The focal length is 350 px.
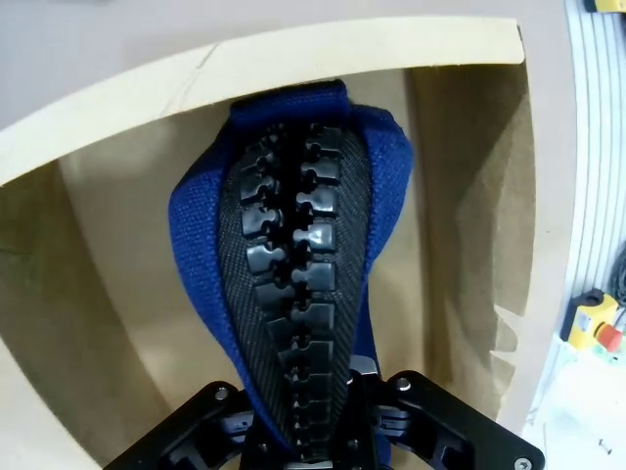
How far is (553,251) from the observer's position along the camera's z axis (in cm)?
22.5

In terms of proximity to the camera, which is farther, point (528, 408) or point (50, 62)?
point (528, 408)

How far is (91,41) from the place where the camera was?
12.3 cm

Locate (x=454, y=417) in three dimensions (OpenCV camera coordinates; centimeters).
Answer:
(3.9, 4.9, 8.5)

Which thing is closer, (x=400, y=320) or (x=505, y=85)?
(x=505, y=85)

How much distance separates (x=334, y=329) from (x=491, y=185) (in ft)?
0.294

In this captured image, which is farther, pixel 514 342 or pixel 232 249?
pixel 514 342

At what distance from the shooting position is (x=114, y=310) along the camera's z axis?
173mm

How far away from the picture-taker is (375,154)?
7.6 cm

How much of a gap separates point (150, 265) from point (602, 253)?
0.607m

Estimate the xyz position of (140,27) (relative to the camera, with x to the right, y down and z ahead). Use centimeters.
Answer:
(-7.9, -9.6, 12.7)

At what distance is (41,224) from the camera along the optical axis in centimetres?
12.2

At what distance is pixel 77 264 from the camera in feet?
0.480

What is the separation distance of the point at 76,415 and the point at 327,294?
4.77 inches

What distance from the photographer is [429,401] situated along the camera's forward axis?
0.303 ft

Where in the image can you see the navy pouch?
(197, 246)

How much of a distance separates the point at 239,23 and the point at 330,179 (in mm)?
114

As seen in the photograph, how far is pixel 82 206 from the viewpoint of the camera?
15.0 cm
